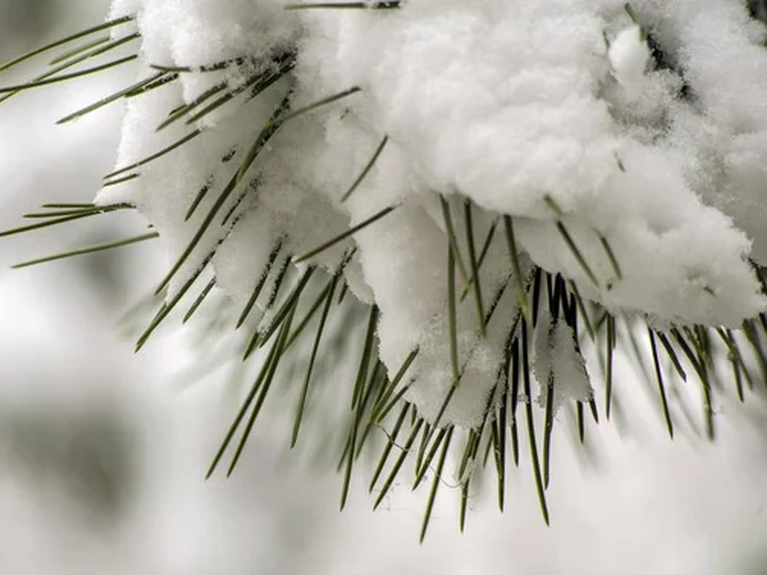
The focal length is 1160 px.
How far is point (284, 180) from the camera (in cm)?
23.8
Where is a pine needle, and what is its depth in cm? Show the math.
Position in the image: (90, 249)
Edge pixels: (12, 267), (159, 234)
Apparent span = √((159 − 12)² + (267 − 234)²) = 151 px
True span ≈ 3.2 cm
Distance from the camera = focal length × true span ÷ apparent span = 1160 × 3.2 ÷ 151 = 24.6 cm
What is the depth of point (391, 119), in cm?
20.6
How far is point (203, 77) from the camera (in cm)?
22.1
